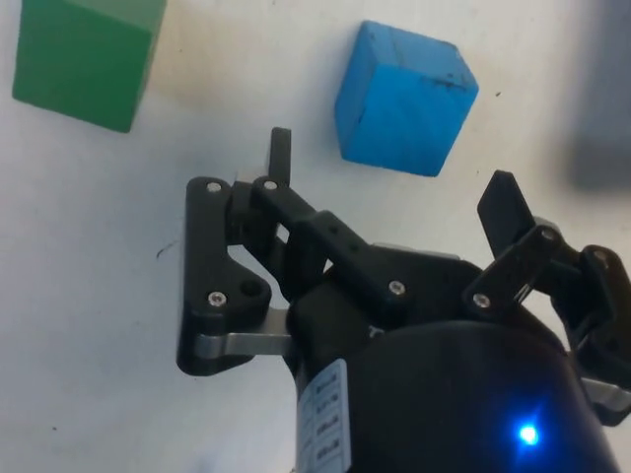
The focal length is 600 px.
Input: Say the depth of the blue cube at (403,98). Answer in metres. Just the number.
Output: 0.265
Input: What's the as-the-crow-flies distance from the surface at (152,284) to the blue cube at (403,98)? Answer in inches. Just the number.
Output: 8.5
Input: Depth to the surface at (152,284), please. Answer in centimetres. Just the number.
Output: 39.6
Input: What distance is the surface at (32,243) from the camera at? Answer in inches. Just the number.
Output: 14.5
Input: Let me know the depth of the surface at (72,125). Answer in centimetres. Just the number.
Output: 32.1
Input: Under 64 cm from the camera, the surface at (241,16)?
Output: Yes.
